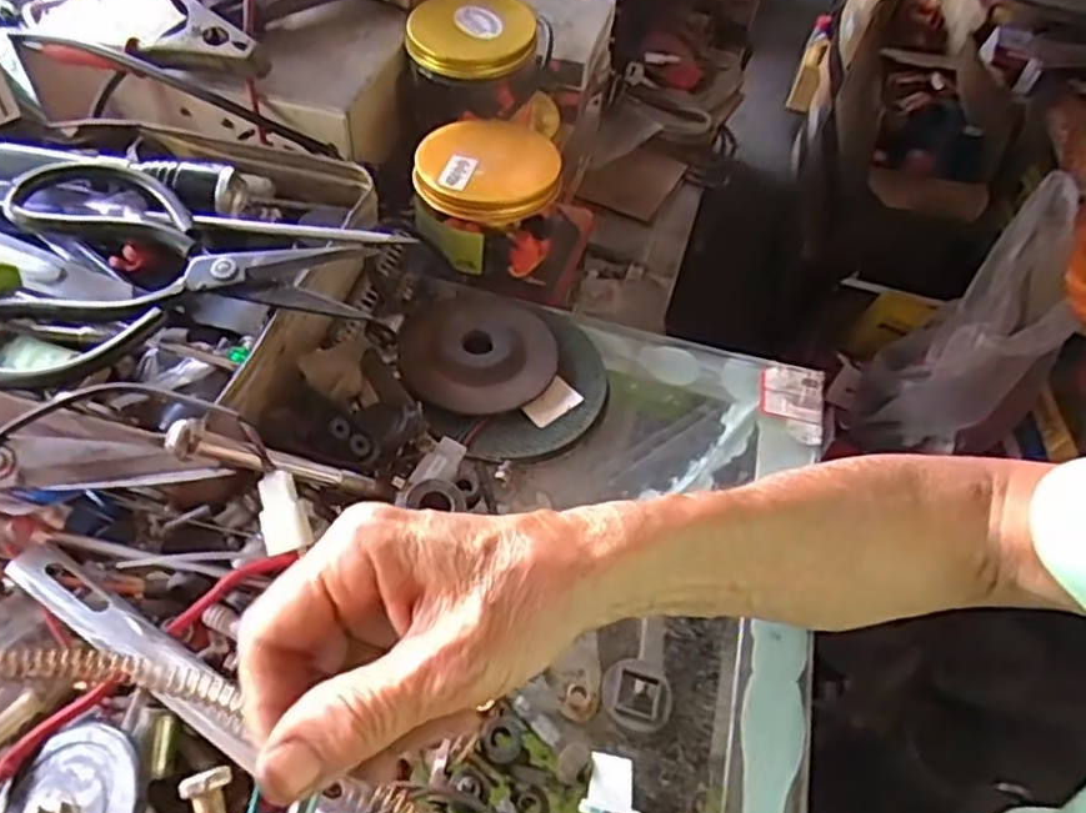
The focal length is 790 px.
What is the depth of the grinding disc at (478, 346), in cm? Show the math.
Opposite edges: (397, 353), (558, 353)
Actual span ≈ 8.5 cm
Span in the image = 558 − 397 = 161 px
Distance = focal length × actual span ÷ span in the image = 790 × 8.5 ÷ 161 = 41.7 cm
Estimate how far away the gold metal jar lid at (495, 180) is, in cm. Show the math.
Opposite edges: (411, 174), (562, 174)
Actual span ≈ 8.6 cm
Span in the image = 562 − 411 = 151 px
Distance = focal length × actual span ÷ span in the image = 790 × 8.6 ÷ 151 = 45.0 cm
